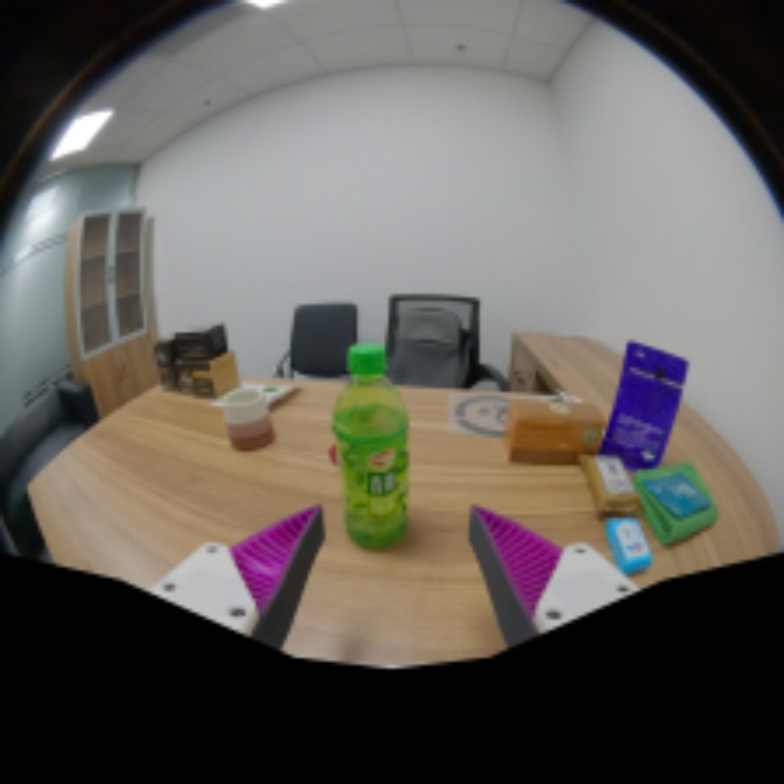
Prompt: Which half of a non-mirrored copy of this photo contains the orange box near <540, 432>, right or left?
Response: right

Prompt: Would a small pan to the left move the orange box near <540, 432> closer to the edge of the picture?
Response: yes

